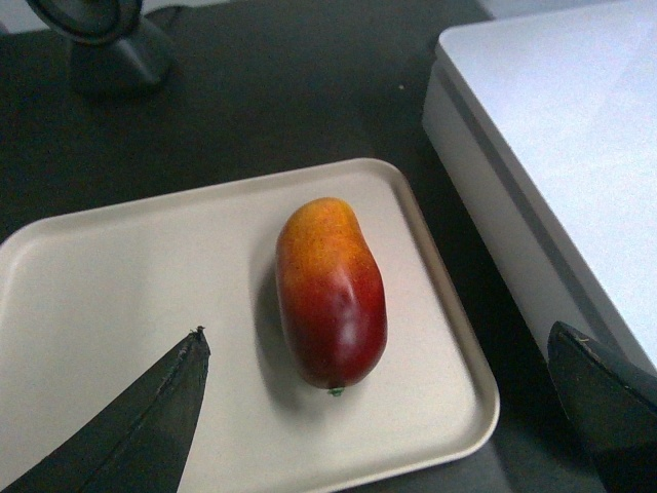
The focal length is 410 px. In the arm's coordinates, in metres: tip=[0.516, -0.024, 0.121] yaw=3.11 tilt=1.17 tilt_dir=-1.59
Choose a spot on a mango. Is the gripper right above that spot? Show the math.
Mango: at (330, 282)
Where the gripper would land: (370, 459)
Offset right in the picture ≈ -0.016 m
Offset up in the picture ≈ 0.074 m
Picture right, in the arm's axes = (cos(yaw), sin(yaw)) = (cos(3.11), sin(3.11)) = (-1.000, 0.032)
Picture up, in the arm's axes = (-sin(yaw), cos(yaw)) = (-0.032, -1.000)
Move = offset right × picture right + offset up × picture up = -0.016 × (-1.000, 0.032) + 0.074 × (-0.032, -1.000) = (0.014, -0.075) m
New position = tip + move = (0.516, -0.024) + (0.014, -0.075) = (0.530, -0.099) m
Distance to move = √(0.014² + (-0.075)²) = 0.076 m
Lined up (within 0.02 m)? 0.076 ≥ 0.02, so no
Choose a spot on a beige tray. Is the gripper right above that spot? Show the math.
Beige tray: at (108, 285)
Where the gripper would land: (370, 459)
Offset right in the picture ≈ -0.175 m
Offset up in the picture ≈ 0.116 m
Picture right, in the arm's axes = (cos(yaw), sin(yaw)) = (cos(3.11), sin(3.11)) = (-1.000, 0.032)
Picture up, in the arm's axes = (-sin(yaw), cos(yaw)) = (-0.032, -1.000)
Move = offset right × picture right + offset up × picture up = -0.175 × (-1.000, 0.032) + 0.116 × (-0.032, -1.000) = (0.171, -0.122) m
New position = tip + move = (0.516, -0.024) + (0.171, -0.122) = (0.687, -0.146) m
Distance to move = √(0.171² + (-0.122)²) = 0.210 m
Lined up (within 0.02 m)? 0.210 ≥ 0.02, so no
